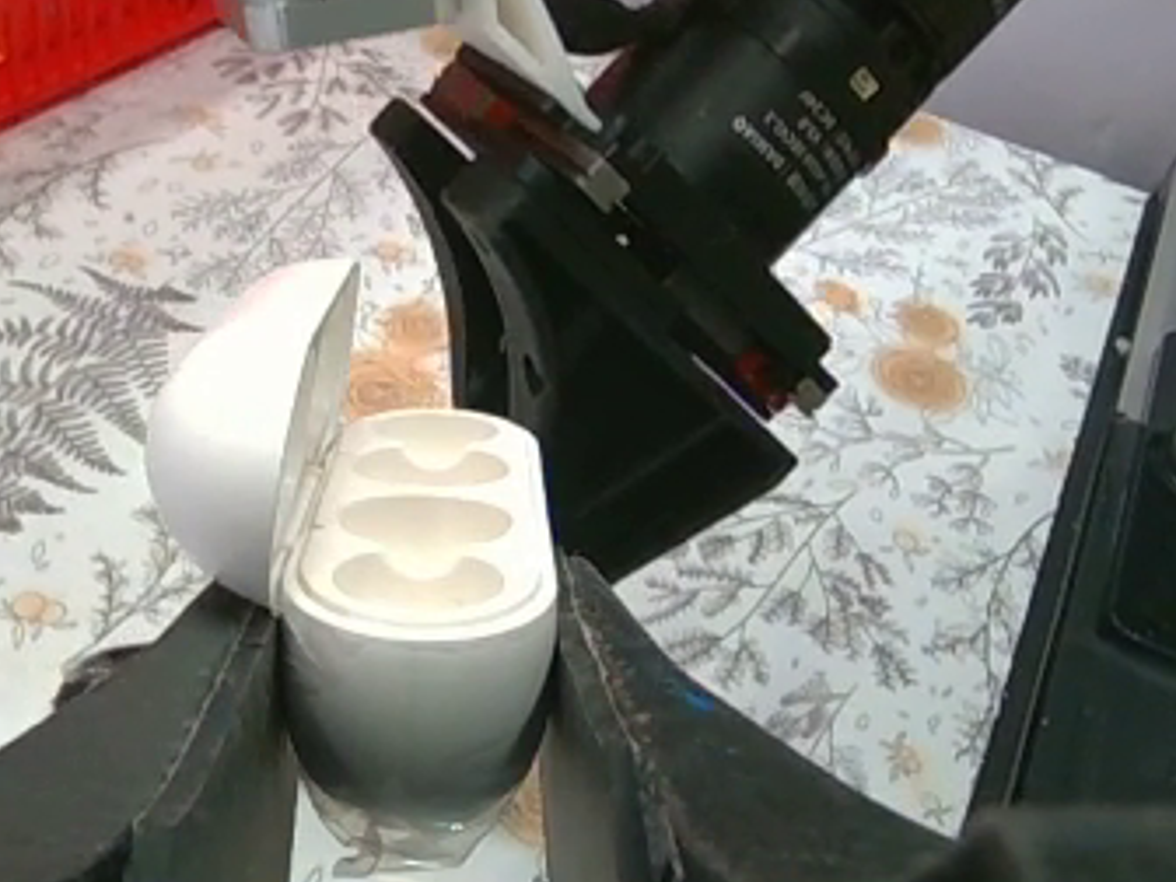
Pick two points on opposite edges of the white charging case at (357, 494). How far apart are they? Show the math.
Actual span ≈ 4.9 cm
Edges: (245, 294), (517, 780)
Span in the image = √((517 - 245)² + (780 - 294)²) = 557 px
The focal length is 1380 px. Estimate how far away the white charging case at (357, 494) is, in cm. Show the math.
Distance = focal length · actual span / span in the image = 1380 · 4.9 / 557 = 12.1 cm
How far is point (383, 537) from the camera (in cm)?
12.2
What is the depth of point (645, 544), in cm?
31.8
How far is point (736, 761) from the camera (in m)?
0.09
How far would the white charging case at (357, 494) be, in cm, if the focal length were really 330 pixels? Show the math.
Distance = focal length · actual span / span in the image = 330 · 4.9 / 557 = 2.9 cm
